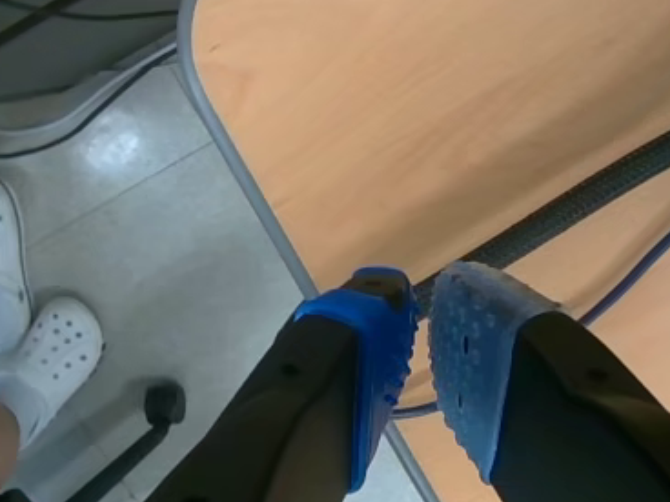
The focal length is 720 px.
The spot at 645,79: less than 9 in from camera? no
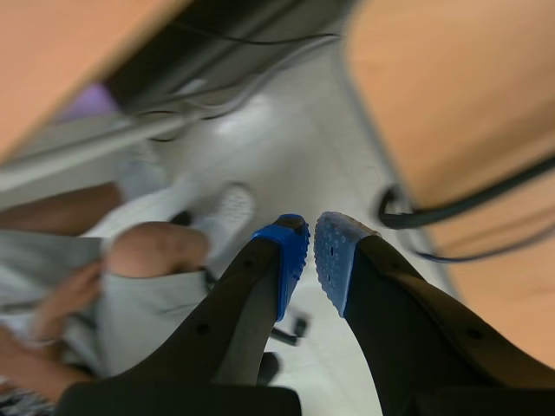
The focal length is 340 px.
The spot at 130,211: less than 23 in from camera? no
